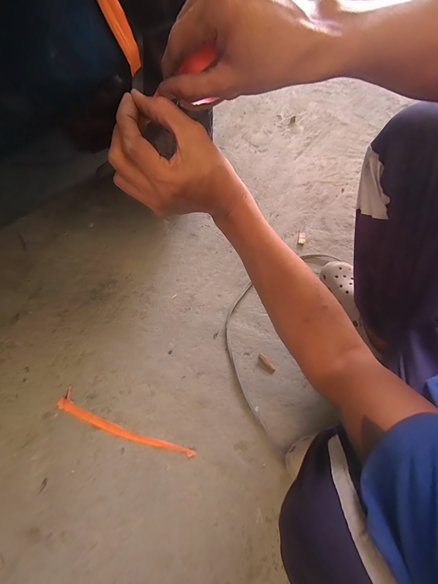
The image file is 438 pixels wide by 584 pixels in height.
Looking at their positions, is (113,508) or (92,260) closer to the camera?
(113,508)

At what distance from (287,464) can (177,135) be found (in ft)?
2.06

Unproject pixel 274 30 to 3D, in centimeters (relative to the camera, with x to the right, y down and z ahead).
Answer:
(4.3, -20.2, 18.7)

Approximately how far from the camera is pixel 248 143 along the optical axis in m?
0.86

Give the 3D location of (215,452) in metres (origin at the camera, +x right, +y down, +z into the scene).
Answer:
(-0.008, 0.368, 0.556)

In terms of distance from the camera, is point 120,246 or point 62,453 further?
point 120,246

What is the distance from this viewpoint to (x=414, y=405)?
0.21m

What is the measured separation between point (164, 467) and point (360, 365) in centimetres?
50.1

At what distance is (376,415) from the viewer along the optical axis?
208 millimetres

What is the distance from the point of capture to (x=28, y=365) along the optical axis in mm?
587

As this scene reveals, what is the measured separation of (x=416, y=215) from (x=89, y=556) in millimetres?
855

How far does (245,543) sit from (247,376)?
13.06 inches

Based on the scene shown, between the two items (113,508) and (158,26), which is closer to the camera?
(158,26)

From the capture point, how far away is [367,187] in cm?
42.3

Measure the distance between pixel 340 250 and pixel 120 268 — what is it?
64.9 centimetres

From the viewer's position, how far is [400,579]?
0.16 meters

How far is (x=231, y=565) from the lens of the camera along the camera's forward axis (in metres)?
0.49

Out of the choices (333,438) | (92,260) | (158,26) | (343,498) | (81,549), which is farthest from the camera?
(92,260)

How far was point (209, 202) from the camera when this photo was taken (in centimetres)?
25.8

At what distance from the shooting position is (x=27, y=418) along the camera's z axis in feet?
1.80

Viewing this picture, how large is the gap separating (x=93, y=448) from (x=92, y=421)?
5.4cm

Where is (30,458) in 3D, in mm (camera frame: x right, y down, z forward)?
(-410, 362, 526)

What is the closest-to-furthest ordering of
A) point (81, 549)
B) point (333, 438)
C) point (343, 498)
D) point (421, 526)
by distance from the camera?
1. point (421, 526)
2. point (343, 498)
3. point (333, 438)
4. point (81, 549)
